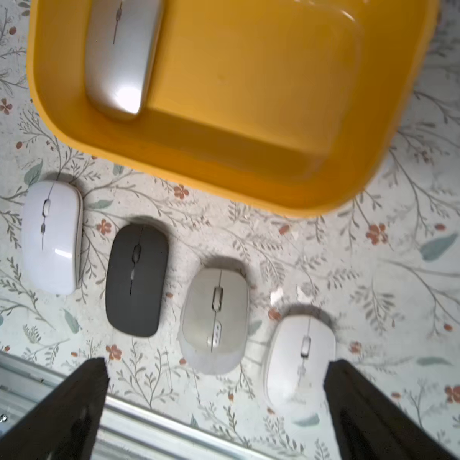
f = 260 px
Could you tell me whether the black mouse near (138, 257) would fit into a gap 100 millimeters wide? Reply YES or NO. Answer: YES
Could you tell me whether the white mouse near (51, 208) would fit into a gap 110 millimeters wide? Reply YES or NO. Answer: YES
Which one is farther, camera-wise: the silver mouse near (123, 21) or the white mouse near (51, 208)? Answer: The white mouse is farther.
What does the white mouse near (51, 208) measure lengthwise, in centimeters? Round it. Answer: 11 centimeters end to end.
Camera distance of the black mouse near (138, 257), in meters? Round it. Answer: Approximately 0.24 meters.
